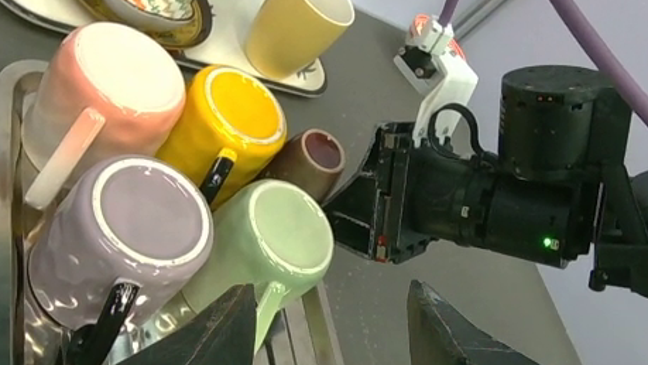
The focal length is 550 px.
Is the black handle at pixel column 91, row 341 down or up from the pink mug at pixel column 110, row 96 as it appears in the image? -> down
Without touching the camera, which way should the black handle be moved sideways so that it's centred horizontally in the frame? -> right
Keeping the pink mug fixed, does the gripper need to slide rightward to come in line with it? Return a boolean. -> false
